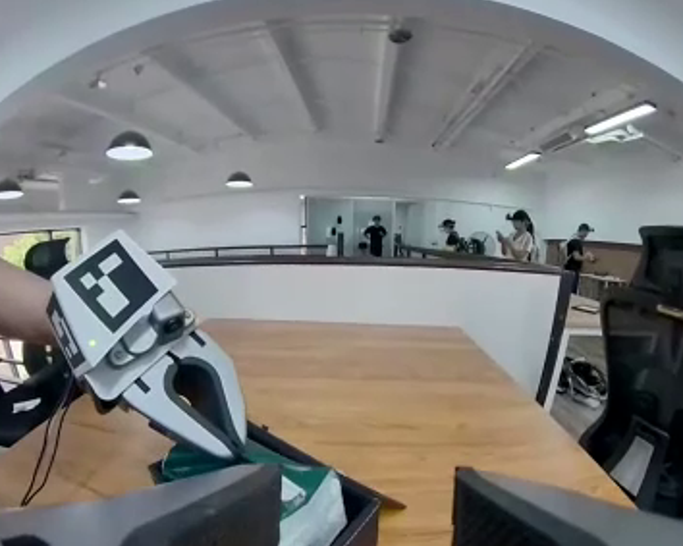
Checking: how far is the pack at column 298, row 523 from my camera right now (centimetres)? 15.7
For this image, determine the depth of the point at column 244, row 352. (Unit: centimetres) 80.7
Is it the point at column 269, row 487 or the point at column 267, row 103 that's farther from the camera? point at column 267, row 103
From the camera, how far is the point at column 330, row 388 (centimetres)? 59.5
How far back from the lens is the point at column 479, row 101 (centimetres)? 398.3
